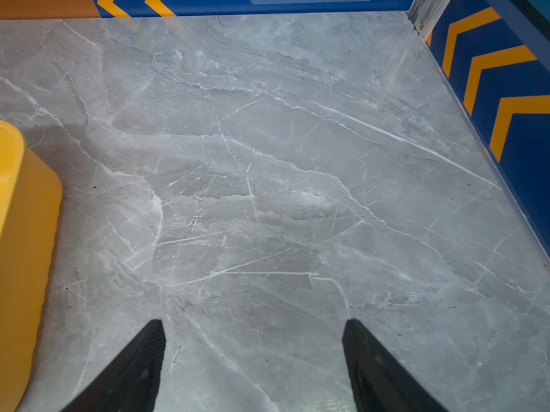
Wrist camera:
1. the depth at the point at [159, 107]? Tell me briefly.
Roughly 0.291m from the viewpoint.
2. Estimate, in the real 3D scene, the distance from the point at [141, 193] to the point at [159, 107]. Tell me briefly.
0.120m
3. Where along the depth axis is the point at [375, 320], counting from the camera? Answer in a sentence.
The point at [375, 320] sits about 0.208m away.
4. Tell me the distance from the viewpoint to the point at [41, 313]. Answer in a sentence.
I'd estimate 0.188m.
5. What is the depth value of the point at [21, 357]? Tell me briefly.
0.160m or so.
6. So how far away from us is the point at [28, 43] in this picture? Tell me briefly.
0.328m from the camera.
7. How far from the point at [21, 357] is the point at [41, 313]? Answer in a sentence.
I get 0.035m.
